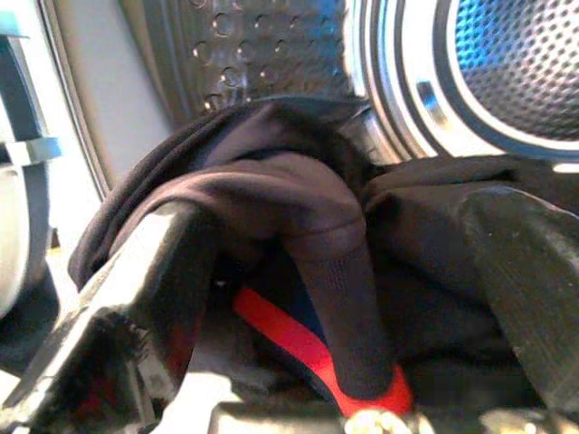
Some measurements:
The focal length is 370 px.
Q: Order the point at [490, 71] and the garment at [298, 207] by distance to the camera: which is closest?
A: garment at [298, 207]
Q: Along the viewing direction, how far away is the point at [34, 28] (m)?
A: 0.230
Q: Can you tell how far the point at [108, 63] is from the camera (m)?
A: 0.259
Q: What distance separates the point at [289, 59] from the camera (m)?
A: 0.464
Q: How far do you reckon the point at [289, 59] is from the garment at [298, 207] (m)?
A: 0.421
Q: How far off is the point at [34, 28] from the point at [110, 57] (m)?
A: 0.045
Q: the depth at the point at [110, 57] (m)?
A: 0.260
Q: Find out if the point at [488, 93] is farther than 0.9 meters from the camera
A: no
